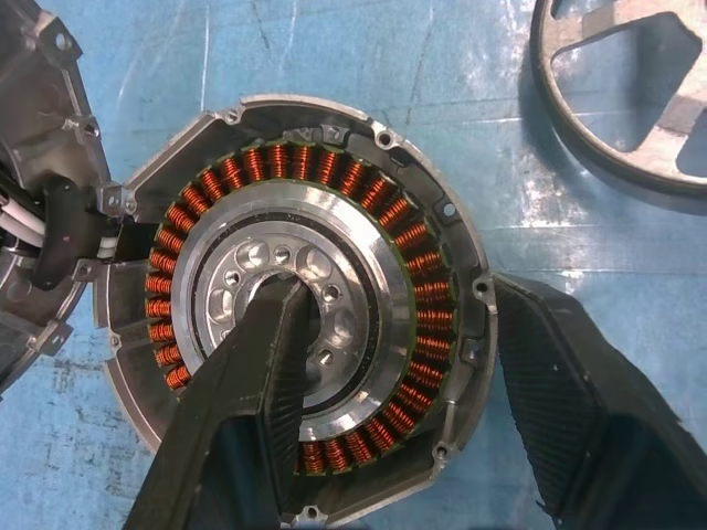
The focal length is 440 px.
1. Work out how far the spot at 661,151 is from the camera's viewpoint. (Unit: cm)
approximately 9 centimeters
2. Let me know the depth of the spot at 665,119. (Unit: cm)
approximately 9 centimeters
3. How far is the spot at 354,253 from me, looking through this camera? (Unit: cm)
approximately 10 centimeters
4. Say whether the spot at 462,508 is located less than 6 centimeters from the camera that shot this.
no
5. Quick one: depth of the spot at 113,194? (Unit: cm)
approximately 10 centimeters
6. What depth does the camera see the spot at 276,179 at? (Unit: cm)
approximately 10 centimeters
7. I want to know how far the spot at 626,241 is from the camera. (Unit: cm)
approximately 11 centimeters
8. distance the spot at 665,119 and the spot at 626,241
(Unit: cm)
approximately 3 centimeters
